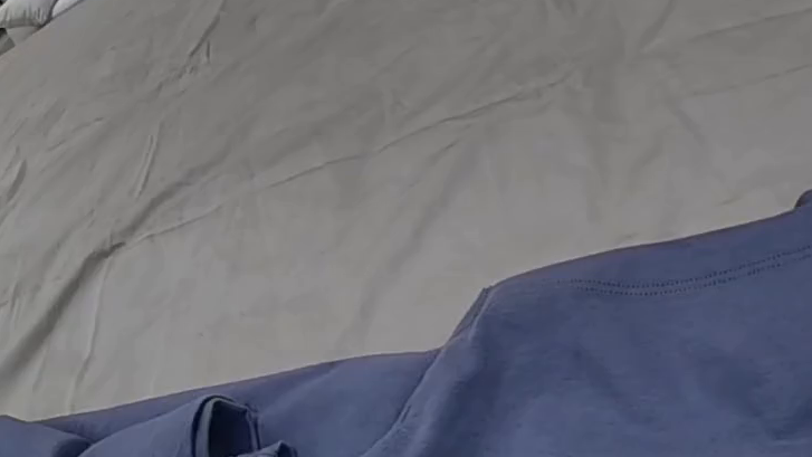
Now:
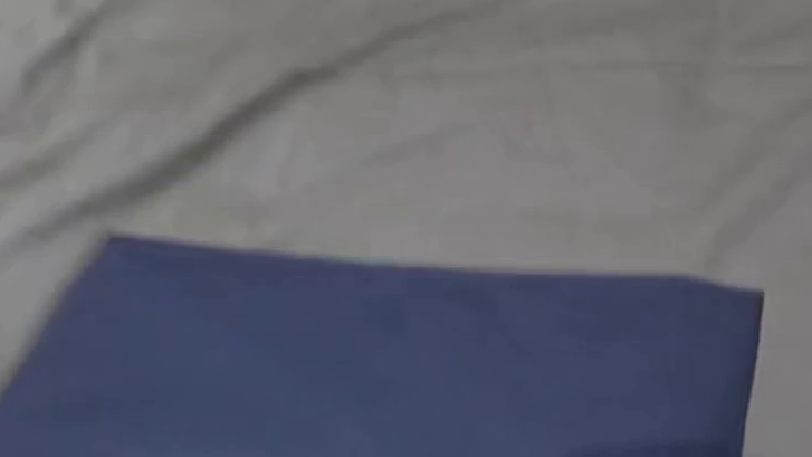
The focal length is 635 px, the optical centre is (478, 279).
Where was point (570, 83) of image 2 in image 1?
[274, 202]
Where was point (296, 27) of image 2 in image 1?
[99, 214]
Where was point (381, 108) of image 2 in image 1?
[153, 264]
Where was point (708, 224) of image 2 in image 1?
[364, 280]
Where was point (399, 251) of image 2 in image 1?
[166, 368]
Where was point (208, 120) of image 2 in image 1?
[47, 306]
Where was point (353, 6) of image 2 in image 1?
[135, 184]
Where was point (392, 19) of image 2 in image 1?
[160, 188]
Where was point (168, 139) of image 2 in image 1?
[23, 328]
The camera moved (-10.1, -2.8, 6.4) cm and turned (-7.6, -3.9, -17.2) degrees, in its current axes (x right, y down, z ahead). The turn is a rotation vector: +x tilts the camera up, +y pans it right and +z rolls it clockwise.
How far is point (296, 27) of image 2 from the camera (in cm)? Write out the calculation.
Same point in image 1: (99, 214)
Lens distortion: too large to triangulate
Depth by eye ≈ 32.2 cm
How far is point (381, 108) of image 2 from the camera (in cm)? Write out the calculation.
Same point in image 1: (153, 264)
Lens distortion: too large to triangulate
Depth by eye ≈ 26.7 cm
